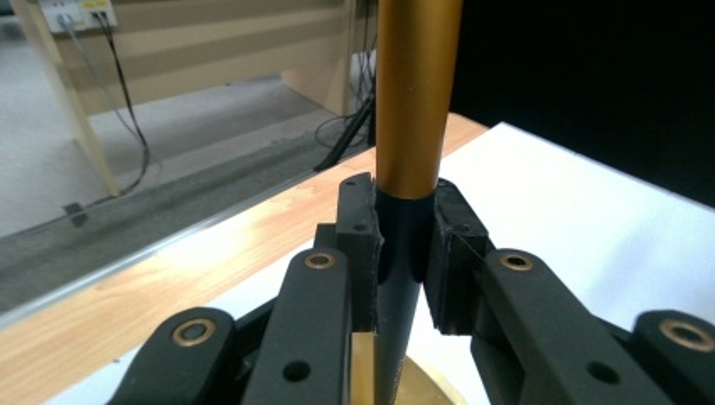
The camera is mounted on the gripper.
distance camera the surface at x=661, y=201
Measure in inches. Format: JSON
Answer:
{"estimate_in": 18.4}
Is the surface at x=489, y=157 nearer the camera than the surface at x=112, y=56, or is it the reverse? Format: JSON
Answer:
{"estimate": "surface at x=489, y=157"}
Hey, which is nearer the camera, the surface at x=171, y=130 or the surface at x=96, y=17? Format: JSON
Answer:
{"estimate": "surface at x=96, y=17"}
